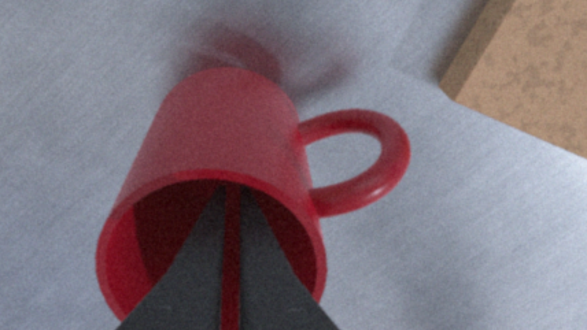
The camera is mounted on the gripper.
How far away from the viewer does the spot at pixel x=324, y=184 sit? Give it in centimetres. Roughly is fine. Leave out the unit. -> 27
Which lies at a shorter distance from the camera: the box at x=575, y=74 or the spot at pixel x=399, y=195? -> box at x=575, y=74
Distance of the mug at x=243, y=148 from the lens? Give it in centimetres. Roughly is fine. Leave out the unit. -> 17
